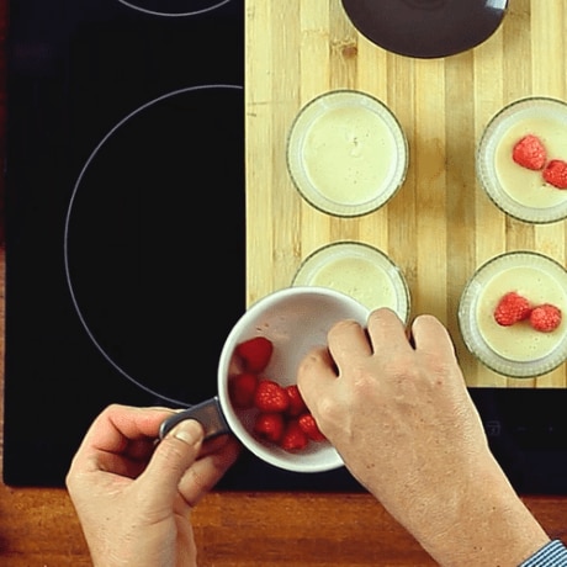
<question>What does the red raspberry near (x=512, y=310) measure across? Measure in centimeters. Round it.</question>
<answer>2 cm</answer>
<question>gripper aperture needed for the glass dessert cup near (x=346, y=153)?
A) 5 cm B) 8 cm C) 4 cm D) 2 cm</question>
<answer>B</answer>
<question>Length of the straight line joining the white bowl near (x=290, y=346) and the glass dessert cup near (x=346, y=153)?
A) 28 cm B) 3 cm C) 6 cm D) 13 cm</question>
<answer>D</answer>
